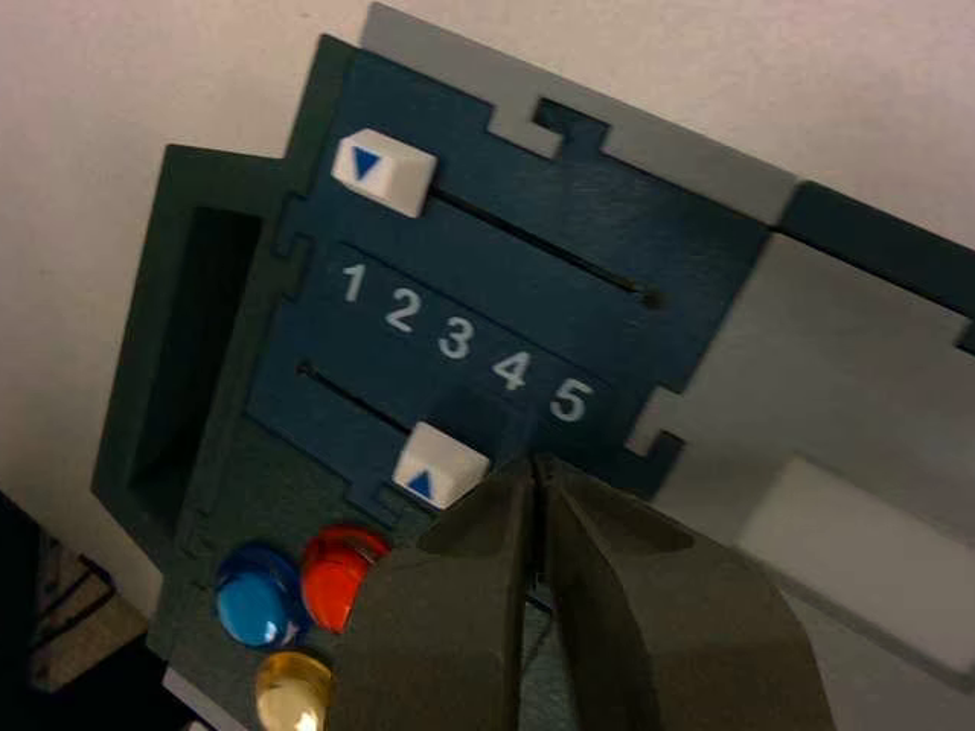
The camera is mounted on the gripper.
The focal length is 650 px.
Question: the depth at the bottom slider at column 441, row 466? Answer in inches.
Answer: ~5.6 inches.

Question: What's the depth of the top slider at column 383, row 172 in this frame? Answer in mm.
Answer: ~133 millimetres.

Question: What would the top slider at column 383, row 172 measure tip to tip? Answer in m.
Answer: ~0.020 metres.

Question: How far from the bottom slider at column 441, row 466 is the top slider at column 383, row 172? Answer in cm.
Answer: ~6.4 centimetres.

